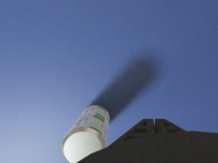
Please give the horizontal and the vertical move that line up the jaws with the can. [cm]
left 6.9, then down 6.2
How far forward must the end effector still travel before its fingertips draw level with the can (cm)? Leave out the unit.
9.4
